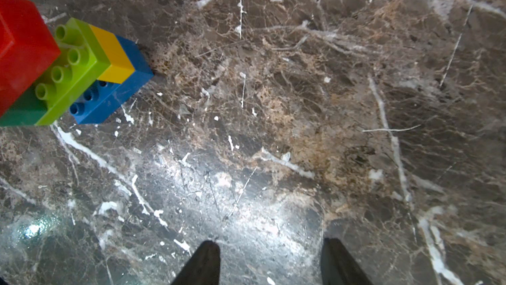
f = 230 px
The arm's lateral step to align the jaws with the lime-green brick located at <82, 62> is 11.3 cm left.
Compared with the fingertips, the blue brick located at <105, 96> sits off to the side by 12.2 cm left.
The remaining forward travel before the fingers are even with the lime-green brick located at <82, 62> is 7.1 cm.
The TCP, moving up or down in the tool frame to center on the lime-green brick located at <82, 62>, needs to go 5.8 cm up.
